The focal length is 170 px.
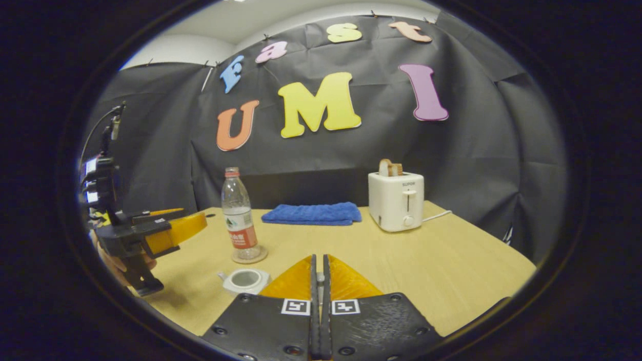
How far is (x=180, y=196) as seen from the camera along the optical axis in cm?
91.7

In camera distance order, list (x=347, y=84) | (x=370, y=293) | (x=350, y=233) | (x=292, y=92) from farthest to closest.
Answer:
1. (x=292, y=92)
2. (x=347, y=84)
3. (x=350, y=233)
4. (x=370, y=293)

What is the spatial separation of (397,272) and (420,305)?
0.104 m

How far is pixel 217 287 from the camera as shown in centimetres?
20.6

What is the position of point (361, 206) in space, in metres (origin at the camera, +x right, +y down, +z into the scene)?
(0.178, 0.126, 0.722)

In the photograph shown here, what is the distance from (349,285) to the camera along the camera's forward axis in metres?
0.082

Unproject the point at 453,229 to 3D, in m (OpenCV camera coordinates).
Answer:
(0.382, 0.148, 0.353)

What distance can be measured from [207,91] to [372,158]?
4.545 feet

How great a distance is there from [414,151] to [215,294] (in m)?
0.784

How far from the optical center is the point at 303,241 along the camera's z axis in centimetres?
43.0

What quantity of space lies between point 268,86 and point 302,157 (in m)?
0.540

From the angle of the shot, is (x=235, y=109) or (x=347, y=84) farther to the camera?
(x=235, y=109)

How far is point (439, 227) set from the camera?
0.389 meters

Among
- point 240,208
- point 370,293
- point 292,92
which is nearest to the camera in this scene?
point 370,293

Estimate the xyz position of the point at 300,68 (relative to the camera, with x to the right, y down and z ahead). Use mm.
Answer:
(-101, -681, 709)

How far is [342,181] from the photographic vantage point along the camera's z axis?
0.718m

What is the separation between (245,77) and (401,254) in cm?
130.7

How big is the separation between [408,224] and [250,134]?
0.870 metres

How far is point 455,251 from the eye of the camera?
25.4 centimetres

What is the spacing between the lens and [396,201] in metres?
0.406

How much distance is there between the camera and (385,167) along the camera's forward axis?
511mm

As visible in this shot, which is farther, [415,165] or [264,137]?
[264,137]

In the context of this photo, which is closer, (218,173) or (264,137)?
(264,137)
